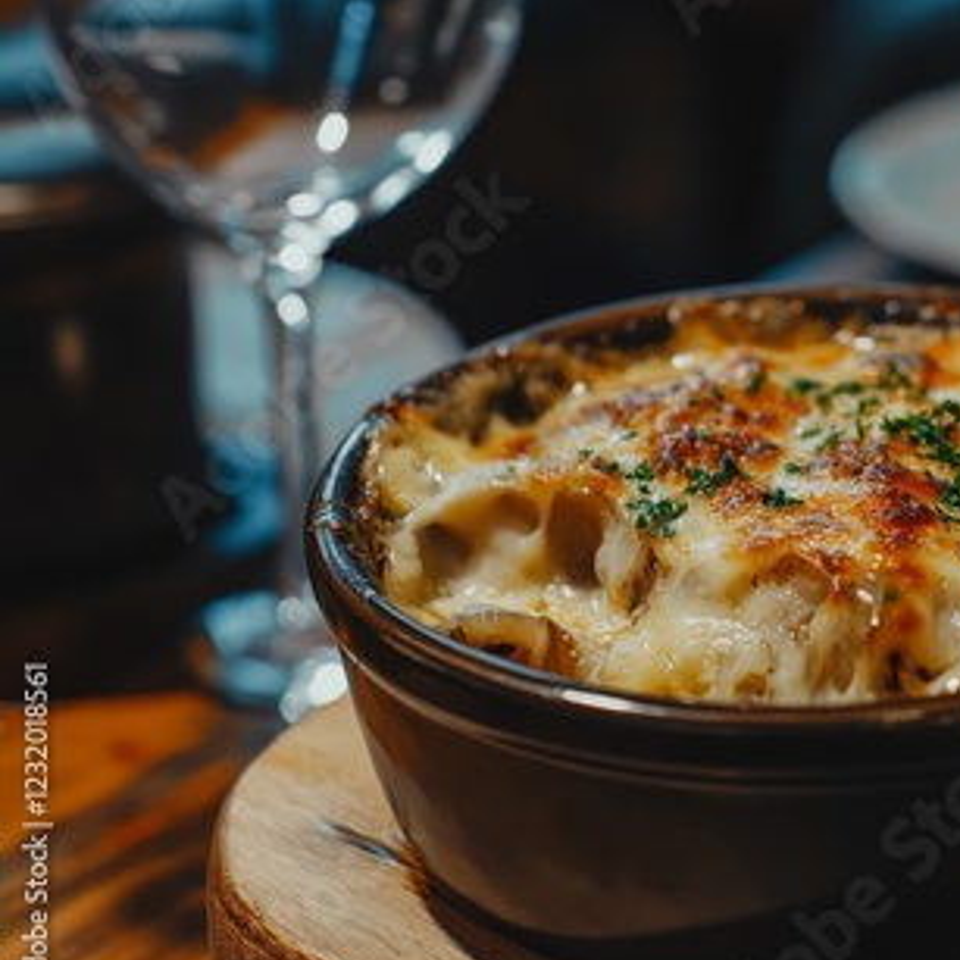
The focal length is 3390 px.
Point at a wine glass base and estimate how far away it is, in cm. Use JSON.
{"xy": [267, 655], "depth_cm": 69.3}
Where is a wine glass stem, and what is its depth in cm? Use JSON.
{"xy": [292, 408], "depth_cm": 71.4}
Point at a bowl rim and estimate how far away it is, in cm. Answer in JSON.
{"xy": [858, 714], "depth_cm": 46.8}
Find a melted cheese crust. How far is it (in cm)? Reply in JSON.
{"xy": [823, 505], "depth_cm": 52.8}
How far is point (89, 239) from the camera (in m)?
0.728
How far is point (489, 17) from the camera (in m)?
0.694
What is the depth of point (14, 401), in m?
0.727
